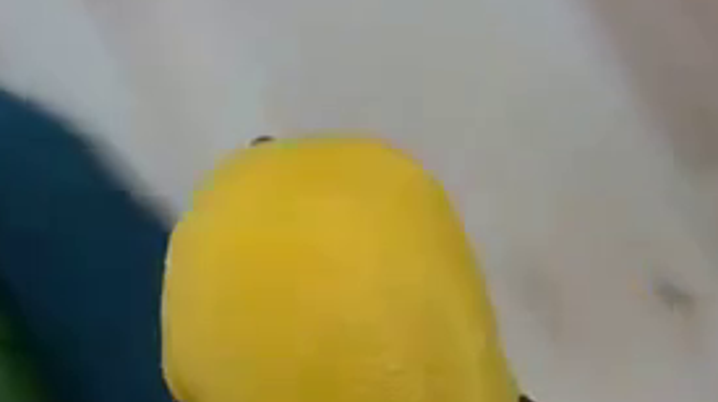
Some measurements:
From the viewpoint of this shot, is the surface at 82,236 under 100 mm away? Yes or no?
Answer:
no
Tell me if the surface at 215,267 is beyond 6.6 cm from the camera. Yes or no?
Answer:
yes
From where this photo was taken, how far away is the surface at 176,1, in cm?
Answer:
28.4 cm
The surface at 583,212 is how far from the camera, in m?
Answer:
0.245 m
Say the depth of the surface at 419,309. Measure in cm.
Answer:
8.6 cm
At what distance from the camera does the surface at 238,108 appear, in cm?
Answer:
27.5 cm
